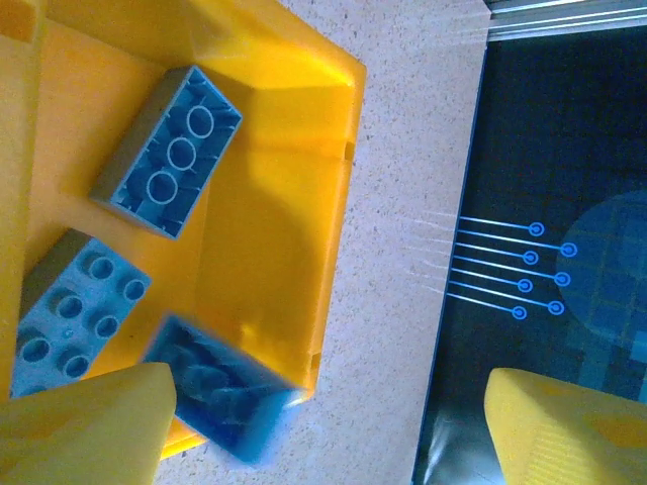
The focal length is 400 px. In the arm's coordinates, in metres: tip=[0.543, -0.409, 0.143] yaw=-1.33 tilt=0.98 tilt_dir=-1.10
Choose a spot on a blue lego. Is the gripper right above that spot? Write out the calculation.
Blue lego: pixel (156, 176)
Where the gripper would land: (118, 292)
Error right in the image ≈ 0.021 m
Error up in the image ≈ 0.041 m
Image right, in the arm's axes = (cos(yaw), sin(yaw)) = (cos(-1.33), sin(-1.33)) = (0.238, -0.971)
Image up, in the arm's axes = (-sin(yaw), cos(yaw)) = (0.971, 0.238)
Move = error right × image right + error up × image up = 0.021 × (0.238, -0.971) + 0.041 × (0.971, 0.238) = (0.045, -0.011) m
New position = tip + move = (0.543, -0.409) + (0.045, -0.011) = (0.588, -0.420) m
Distance to move = √(0.045² + (-0.011)²) = 0.046 m
Lined up (within 0.02 m)? 0.046 ≥ 0.02, so no
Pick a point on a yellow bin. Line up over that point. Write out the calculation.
Yellow bin: pixel (250, 265)
Where the gripper would land: (118, 292)
Error right in the image ≈ 0.052 m
Error up in the image ≈ -0.001 m
Image right, in the arm's axes = (cos(yaw), sin(yaw)) = (cos(-1.33), sin(-1.33)) = (0.238, -0.971)
Image up, in the arm's axes = (-sin(yaw), cos(yaw)) = (0.971, 0.238)
Move = error right × image right + error up × image up = 0.052 × (0.238, -0.971) + (-0.001) × (0.971, 0.238) = (0.011, -0.051) m
New position = tip + move = (0.543, -0.409) + (0.011, -0.051) = (0.554, -0.460) m
Distance to move = √(0.011² + (-0.051)²) = 0.052 m
Already lined up (within 0.02 m)? 0.052 ≥ 0.02, so no
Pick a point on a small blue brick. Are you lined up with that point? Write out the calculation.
Small blue brick: pixel (237, 384)
Where the gripper would land: (118, 292)
Error right in the image ≈ 0.016 m
Error up in the image ≈ -0.031 m
Image right, in the arm's axes = (cos(yaw), sin(yaw)) = (cos(-1.33), sin(-1.33)) = (0.238, -0.971)
Image up, in the arm's axes = (-sin(yaw), cos(yaw)) = (0.971, 0.238)
Move = error right × image right + error up × image up = 0.016 × (0.238, -0.971) + (-0.031) × (0.971, 0.238) = (-0.026, -0.023) m
New position = tip + move = (0.543, -0.409) + (-0.026, -0.023) = (0.517, -0.432) m
Distance to move = √((-0.026)² + (-0.023)²) = 0.035 m
Lined up (within 0.02 m)? 0.035 ≥ 0.02, so no
